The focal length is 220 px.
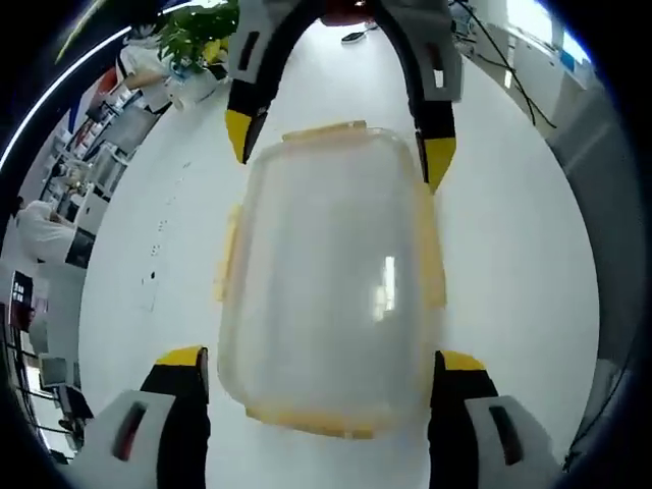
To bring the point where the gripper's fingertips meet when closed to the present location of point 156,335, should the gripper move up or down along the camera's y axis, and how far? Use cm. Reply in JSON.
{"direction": "down", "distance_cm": 5.9}

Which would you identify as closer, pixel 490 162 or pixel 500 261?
pixel 500 261

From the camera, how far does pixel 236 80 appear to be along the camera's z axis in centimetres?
8.9

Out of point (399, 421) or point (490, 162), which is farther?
point (490, 162)

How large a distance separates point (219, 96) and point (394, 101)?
0.492m

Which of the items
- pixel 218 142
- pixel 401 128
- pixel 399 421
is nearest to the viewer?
pixel 399 421

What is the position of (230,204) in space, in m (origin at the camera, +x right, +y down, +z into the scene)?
(-0.109, -0.057, 0.236)

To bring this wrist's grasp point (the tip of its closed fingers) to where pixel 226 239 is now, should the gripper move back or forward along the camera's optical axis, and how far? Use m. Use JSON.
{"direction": "forward", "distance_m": 0.093}

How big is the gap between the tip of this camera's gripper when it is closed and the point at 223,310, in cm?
10.8

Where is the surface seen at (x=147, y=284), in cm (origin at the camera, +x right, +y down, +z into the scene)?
(-26.3, 4.9, 24.2)

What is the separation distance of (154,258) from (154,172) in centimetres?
27.9

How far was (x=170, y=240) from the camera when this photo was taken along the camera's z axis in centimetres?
25.3

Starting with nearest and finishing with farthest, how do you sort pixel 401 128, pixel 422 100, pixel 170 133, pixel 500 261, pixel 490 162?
pixel 422 100 → pixel 500 261 → pixel 490 162 → pixel 401 128 → pixel 170 133

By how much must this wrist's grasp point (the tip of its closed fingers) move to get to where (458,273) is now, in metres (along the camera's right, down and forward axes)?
(0.109, -0.034, 0.019)

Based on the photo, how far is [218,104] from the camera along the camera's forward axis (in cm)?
40.4

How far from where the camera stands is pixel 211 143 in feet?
1.042

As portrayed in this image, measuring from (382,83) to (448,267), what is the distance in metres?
0.304

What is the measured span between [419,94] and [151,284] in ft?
1.188

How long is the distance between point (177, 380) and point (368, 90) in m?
0.379

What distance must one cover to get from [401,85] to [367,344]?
1.166ft

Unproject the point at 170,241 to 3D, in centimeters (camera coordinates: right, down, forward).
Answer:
(-21.6, -1.4, 25.2)

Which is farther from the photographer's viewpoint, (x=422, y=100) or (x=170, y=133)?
(x=170, y=133)

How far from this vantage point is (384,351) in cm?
12.6

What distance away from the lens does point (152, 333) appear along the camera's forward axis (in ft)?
0.684

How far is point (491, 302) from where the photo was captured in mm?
127

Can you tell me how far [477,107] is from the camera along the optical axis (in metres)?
0.197

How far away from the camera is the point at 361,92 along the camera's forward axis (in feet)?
0.844
